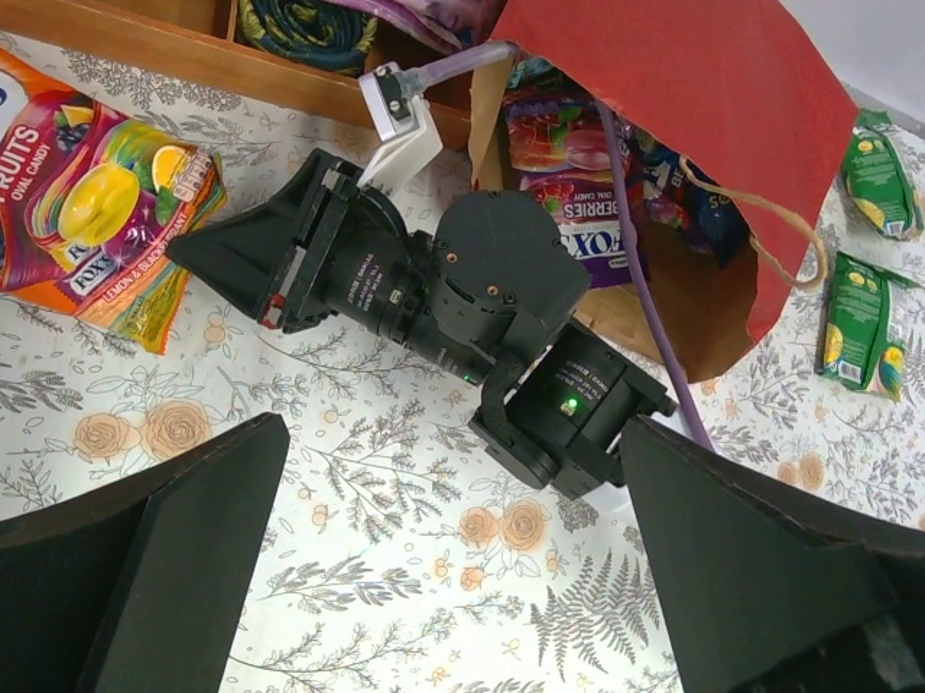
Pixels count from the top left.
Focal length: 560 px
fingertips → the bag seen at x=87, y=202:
289mm
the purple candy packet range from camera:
448mm
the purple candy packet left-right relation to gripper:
right
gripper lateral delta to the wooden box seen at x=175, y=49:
left 172mm
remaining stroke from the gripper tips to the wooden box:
278mm
